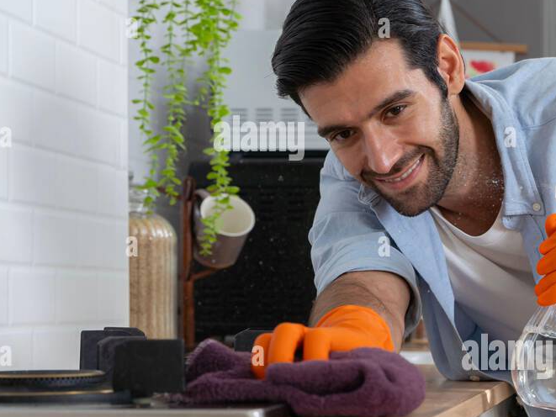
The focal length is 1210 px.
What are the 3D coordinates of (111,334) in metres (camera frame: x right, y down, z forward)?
(-0.19, 0.14, 1.35)

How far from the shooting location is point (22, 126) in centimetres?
161

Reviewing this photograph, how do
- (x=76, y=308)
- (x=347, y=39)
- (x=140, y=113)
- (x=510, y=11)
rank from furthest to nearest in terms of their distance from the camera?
(x=510, y=11) → (x=140, y=113) → (x=76, y=308) → (x=347, y=39)

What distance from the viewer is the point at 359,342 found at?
1.25 metres

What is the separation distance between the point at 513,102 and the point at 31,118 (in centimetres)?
64

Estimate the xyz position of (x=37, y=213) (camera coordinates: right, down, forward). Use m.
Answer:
(-0.33, 0.01, 1.66)

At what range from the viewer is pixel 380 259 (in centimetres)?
157

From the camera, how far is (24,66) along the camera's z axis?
5.32 ft

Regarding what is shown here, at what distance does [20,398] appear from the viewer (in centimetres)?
103

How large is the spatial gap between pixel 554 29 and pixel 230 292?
189 centimetres

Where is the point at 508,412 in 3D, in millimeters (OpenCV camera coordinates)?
(285, 252, 1508)

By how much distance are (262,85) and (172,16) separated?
0.65 m

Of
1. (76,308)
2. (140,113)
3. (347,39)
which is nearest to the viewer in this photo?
(347,39)

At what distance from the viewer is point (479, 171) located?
1622 mm

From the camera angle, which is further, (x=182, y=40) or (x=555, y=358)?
(x=182, y=40)

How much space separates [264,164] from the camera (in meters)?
2.65

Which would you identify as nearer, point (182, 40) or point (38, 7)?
point (38, 7)

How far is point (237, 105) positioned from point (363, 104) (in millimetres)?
1458

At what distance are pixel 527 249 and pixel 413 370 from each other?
587mm

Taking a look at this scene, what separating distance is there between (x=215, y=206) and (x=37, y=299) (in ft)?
2.48

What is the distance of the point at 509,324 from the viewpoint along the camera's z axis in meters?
1.66

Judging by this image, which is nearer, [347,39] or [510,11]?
[347,39]

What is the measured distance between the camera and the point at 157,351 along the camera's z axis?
101 centimetres
